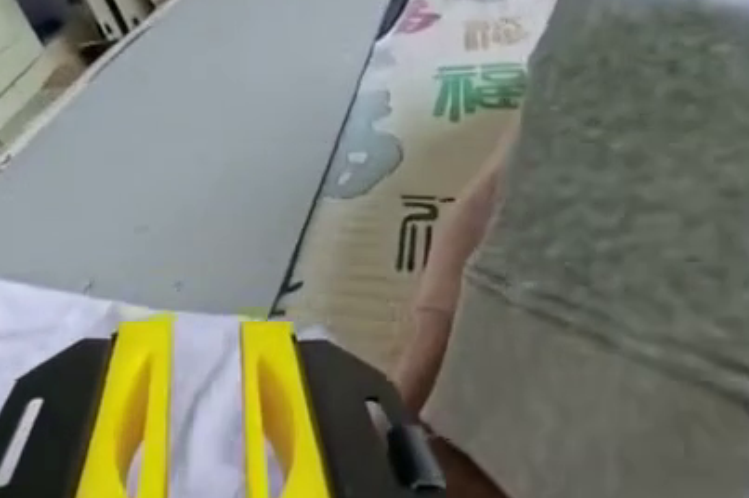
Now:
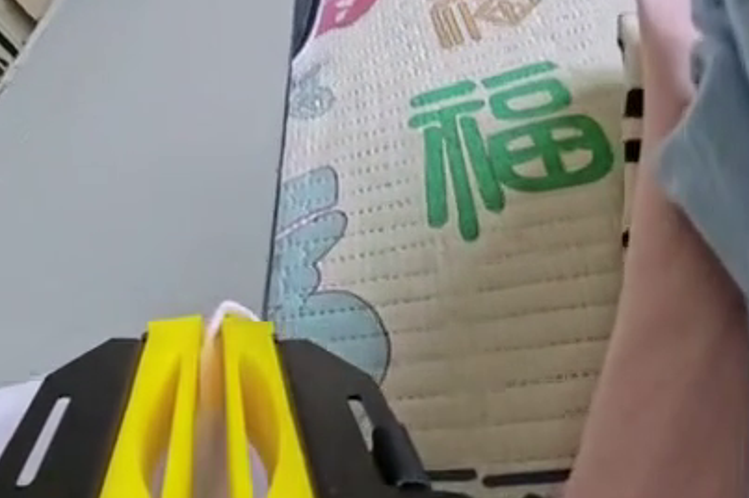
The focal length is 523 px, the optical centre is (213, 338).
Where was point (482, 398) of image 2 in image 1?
[446, 168]
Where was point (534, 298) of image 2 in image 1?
[479, 139]
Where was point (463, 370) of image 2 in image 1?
[439, 159]
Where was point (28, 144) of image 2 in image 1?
[179, 60]
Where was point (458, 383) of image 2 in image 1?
[436, 163]
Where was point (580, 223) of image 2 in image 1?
[510, 118]
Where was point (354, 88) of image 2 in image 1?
[410, 59]
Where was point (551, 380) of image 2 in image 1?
[480, 164]
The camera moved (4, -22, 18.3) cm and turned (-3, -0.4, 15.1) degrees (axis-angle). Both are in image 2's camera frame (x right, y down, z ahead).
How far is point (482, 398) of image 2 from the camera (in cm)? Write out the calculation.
Same point in image 1: (446, 168)
Lens distortion: too large to triangulate
Depth by eye ≈ 18.5 cm
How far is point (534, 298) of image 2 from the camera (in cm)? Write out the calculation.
Same point in image 1: (479, 139)
Lens distortion: too large to triangulate
Depth by eye ≈ 18.9 cm
